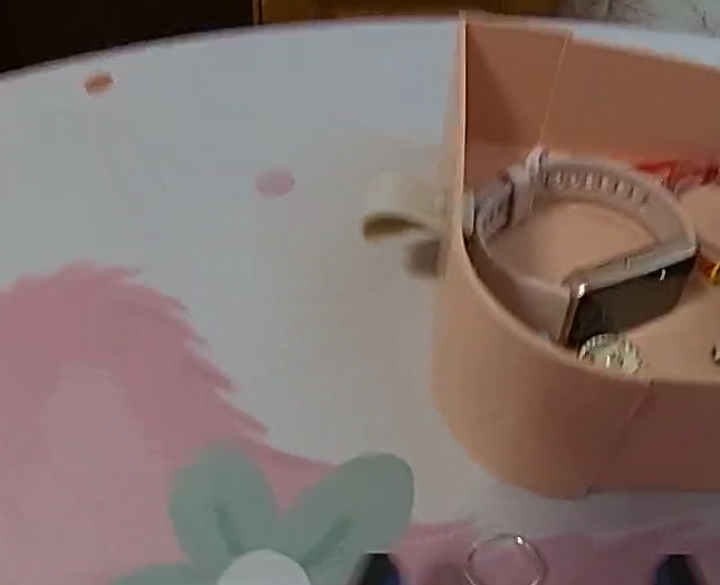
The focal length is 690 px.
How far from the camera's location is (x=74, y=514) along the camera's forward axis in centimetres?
14.8

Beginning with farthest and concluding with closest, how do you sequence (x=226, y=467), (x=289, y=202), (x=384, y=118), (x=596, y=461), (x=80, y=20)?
1. (x=80, y=20)
2. (x=384, y=118)
3. (x=289, y=202)
4. (x=226, y=467)
5. (x=596, y=461)

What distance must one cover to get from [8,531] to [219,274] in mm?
91

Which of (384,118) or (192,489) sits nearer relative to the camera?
(192,489)

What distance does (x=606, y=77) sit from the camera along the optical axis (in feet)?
0.667

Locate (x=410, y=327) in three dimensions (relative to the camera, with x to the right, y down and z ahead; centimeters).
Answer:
(1.3, 0.9, 18.1)

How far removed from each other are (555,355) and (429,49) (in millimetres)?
202

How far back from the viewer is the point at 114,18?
0.681 m

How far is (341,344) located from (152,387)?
0.051 m

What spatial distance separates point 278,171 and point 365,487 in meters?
0.116

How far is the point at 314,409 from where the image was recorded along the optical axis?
0.543 ft

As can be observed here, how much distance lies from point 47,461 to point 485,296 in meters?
0.115

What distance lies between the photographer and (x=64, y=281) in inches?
7.74

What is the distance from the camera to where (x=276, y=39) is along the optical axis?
11.35 inches

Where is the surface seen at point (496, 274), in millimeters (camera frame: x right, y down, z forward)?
(33, -5, 168)

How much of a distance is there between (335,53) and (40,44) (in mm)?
572

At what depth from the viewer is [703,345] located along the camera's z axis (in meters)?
0.173

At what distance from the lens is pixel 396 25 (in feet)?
0.974

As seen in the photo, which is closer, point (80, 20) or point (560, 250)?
point (560, 250)

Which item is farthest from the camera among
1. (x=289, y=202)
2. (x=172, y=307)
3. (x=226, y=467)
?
(x=289, y=202)

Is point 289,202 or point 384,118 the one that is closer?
point 289,202

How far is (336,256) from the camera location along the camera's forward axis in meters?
0.199

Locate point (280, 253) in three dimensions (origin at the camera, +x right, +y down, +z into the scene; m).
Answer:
(-0.023, -0.011, 0.200)
